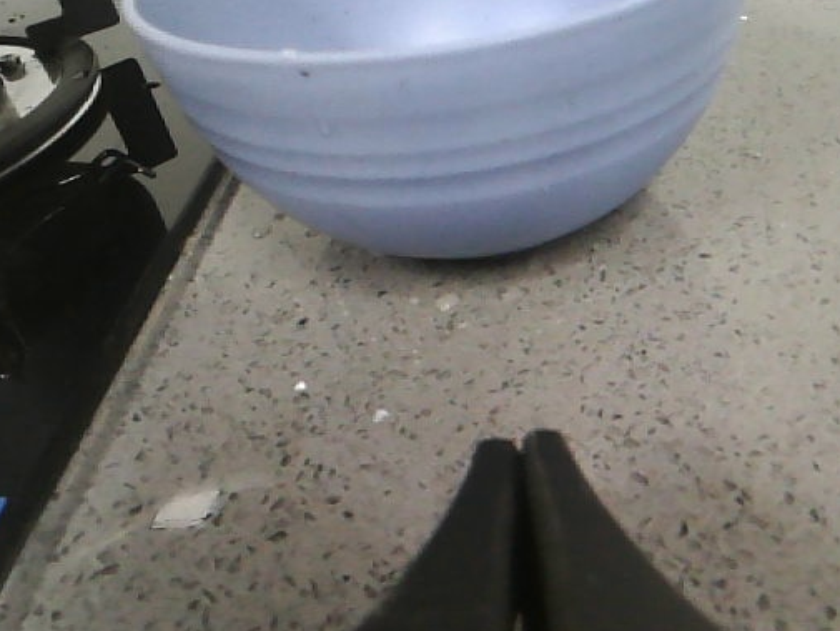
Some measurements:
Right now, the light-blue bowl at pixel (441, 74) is 2.7in from the gripper tips.
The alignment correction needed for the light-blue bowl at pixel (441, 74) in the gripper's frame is 0.5in to the left and 2.1in up.
